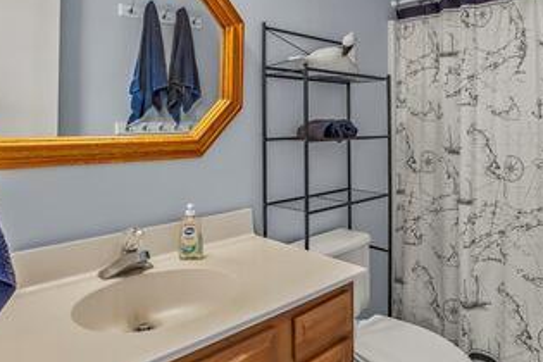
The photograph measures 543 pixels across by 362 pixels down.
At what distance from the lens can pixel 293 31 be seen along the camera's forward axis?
1848 millimetres

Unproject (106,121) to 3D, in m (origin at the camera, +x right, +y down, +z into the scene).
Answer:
(-0.51, -0.19, 1.36)

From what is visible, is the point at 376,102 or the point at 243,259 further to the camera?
the point at 376,102

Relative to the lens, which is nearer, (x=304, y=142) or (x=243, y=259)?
(x=243, y=259)

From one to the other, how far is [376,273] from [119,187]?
150cm

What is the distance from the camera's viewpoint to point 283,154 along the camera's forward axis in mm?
1872

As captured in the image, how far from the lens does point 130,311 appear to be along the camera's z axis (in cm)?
132

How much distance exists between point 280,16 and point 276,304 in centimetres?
119

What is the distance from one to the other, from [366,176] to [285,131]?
648 millimetres

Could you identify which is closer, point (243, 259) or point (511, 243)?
point (243, 259)

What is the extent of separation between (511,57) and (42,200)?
1.99 meters

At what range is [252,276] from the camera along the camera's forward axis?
1343 millimetres

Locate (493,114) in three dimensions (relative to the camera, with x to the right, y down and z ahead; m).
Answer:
(1.04, -0.32, 2.07)

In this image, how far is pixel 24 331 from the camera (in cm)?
101

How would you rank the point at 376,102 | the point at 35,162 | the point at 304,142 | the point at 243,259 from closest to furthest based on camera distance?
the point at 35,162
the point at 243,259
the point at 304,142
the point at 376,102

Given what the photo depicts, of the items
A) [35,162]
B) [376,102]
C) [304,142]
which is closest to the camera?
[35,162]

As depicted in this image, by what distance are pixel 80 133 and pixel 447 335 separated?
2021 mm

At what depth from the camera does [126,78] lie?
1.40 meters

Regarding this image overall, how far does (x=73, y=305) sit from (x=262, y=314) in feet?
1.57

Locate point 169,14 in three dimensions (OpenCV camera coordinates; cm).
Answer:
(-34, -56, 147)

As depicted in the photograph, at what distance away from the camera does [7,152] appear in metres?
1.18

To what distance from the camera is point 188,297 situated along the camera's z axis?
1421 mm

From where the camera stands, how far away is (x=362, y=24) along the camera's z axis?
220 cm
